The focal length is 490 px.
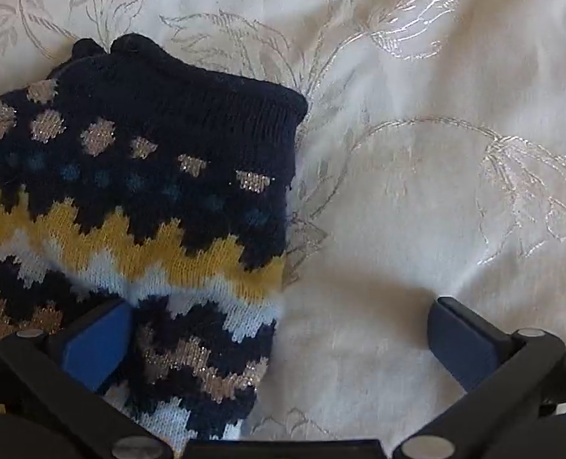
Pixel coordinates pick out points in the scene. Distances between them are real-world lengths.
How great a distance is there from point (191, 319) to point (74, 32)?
12.6 centimetres

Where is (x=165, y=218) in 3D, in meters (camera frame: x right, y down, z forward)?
(-0.032, -0.003, 0.133)

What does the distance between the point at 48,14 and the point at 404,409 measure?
0.194m

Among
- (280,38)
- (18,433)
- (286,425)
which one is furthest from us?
(280,38)

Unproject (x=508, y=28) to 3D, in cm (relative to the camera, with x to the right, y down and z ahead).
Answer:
(7.8, -6.8, 14.7)

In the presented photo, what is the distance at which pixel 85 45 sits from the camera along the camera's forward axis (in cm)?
16.3

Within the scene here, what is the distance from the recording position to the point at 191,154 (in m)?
0.135

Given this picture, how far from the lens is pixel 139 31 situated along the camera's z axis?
6.78 inches

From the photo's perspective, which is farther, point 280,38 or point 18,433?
point 280,38

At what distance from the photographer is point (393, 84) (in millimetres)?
151

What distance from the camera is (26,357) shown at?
0.259 ft

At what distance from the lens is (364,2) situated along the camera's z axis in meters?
0.166

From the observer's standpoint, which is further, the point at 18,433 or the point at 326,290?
the point at 326,290

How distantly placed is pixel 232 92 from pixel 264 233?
0.042m

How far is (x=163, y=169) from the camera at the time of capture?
0.135m

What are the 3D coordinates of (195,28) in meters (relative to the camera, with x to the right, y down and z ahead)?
(-0.032, -0.074, 0.170)

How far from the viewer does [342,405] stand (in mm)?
119

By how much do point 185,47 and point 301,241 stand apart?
8.6cm

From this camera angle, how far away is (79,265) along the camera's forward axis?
5.19 inches

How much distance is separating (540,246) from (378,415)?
6.2cm

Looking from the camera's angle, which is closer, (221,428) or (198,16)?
(221,428)

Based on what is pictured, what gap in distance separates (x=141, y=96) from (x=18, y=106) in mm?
45

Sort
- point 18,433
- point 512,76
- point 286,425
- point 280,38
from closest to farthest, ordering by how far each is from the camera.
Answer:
point 18,433 < point 286,425 < point 512,76 < point 280,38
